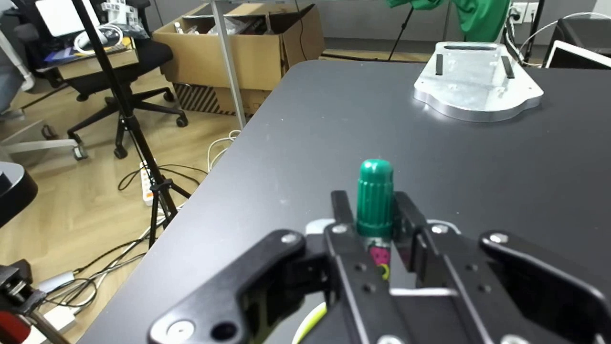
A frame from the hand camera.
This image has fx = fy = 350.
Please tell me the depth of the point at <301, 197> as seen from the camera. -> 42.5 cm
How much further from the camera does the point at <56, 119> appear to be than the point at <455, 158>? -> 178.3 cm
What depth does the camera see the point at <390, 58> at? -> 273.7 cm
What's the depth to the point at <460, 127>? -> 51.9 cm
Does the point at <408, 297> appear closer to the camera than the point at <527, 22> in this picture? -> yep
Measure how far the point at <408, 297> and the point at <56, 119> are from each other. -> 272.7 cm
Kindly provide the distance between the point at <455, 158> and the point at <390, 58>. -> 248.3 cm
